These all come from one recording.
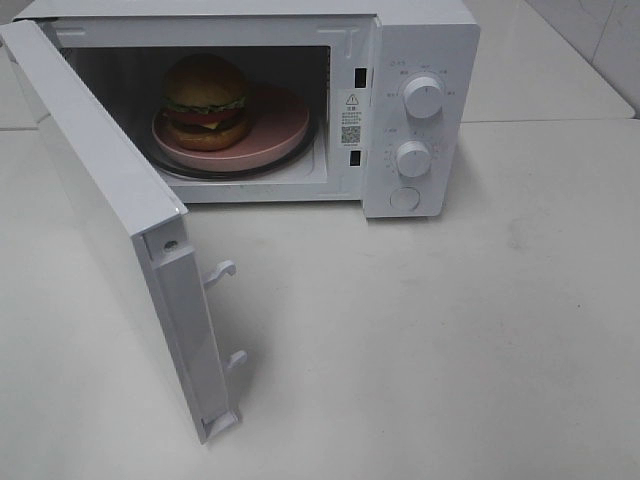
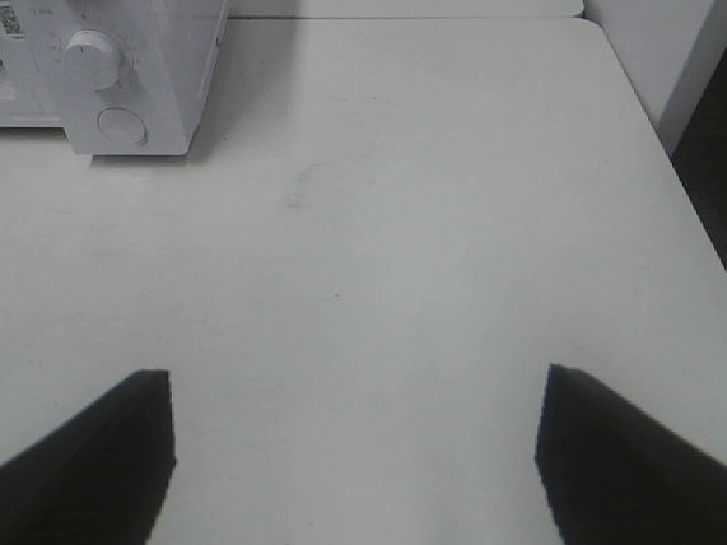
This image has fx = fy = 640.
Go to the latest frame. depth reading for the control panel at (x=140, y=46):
43.8 centimetres
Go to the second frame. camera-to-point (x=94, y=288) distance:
44.8 centimetres
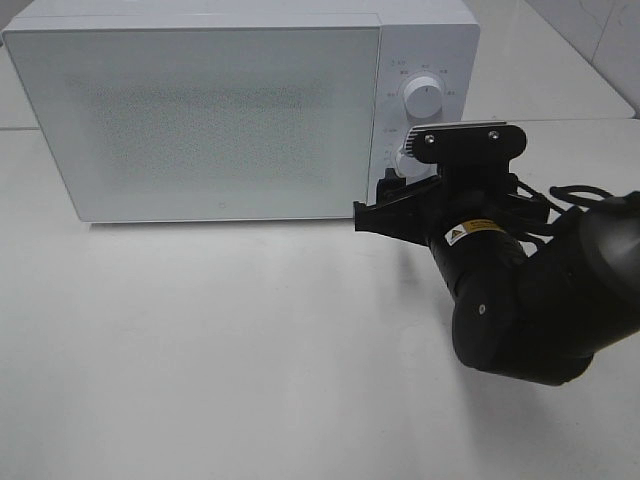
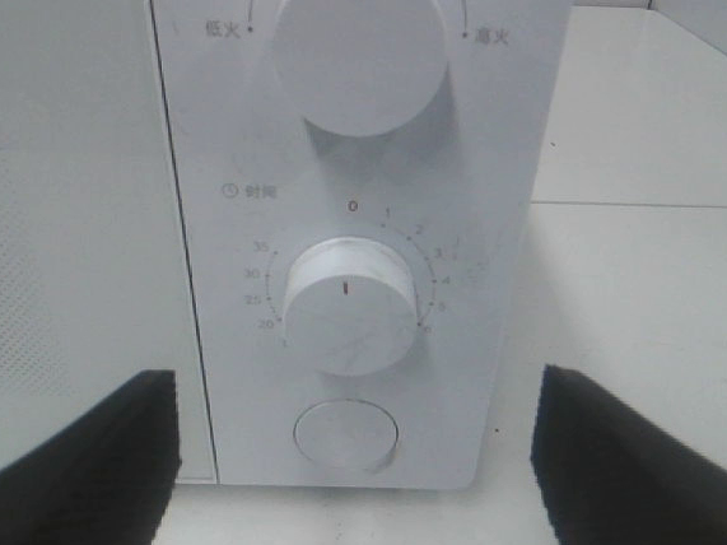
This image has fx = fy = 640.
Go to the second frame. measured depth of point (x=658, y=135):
59.2 centimetres
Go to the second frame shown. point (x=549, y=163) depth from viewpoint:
54.1 centimetres
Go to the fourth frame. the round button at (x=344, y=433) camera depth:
22.6 centimetres
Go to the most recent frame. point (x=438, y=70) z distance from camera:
13.7 centimetres
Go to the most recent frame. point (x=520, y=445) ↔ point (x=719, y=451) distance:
8.9 centimetres
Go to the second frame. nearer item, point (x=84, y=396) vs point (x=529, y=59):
point (x=84, y=396)
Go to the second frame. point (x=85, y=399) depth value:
39.4 centimetres
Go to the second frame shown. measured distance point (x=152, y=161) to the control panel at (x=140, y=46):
11.8 centimetres
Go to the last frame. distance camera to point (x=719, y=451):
29.2 centimetres
